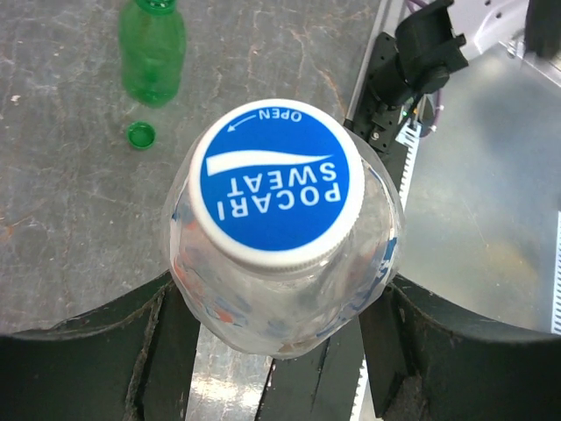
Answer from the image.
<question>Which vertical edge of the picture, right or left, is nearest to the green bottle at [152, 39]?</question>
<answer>Left.</answer>
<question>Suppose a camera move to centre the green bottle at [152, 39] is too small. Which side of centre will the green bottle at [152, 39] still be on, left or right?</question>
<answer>Left.</answer>
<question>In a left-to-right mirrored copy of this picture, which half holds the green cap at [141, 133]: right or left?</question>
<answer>Right.</answer>
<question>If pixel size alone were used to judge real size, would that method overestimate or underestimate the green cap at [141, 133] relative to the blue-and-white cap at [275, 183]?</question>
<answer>Underestimate.</answer>
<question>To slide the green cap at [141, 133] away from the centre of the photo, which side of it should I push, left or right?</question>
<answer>Right.</answer>
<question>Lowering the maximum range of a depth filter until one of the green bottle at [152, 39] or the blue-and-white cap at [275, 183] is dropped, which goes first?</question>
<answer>The green bottle.</answer>
